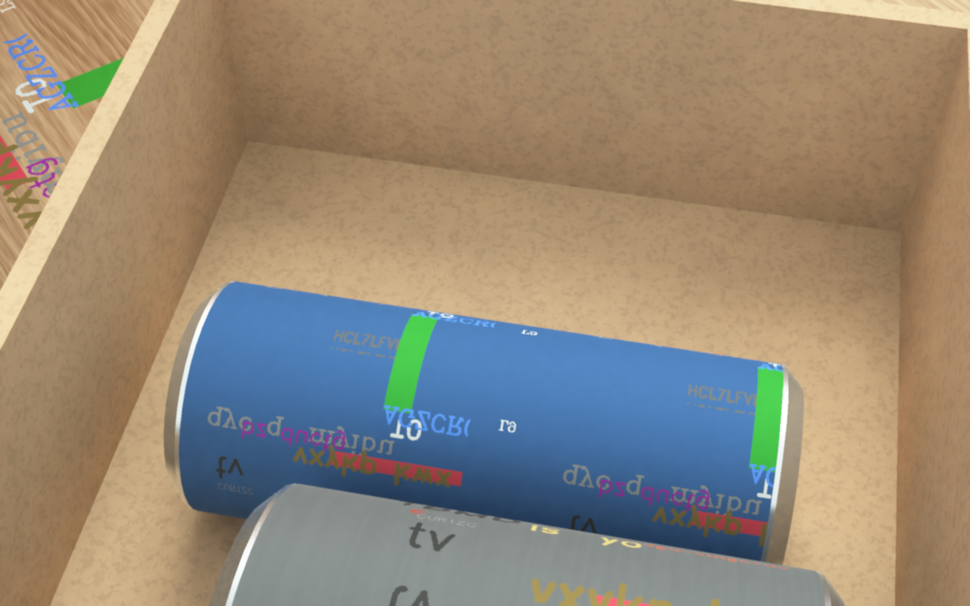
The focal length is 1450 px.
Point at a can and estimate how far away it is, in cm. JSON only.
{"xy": [481, 421], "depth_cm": 30.1}
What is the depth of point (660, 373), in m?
0.306
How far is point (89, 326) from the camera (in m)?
0.328
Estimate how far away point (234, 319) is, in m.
0.315
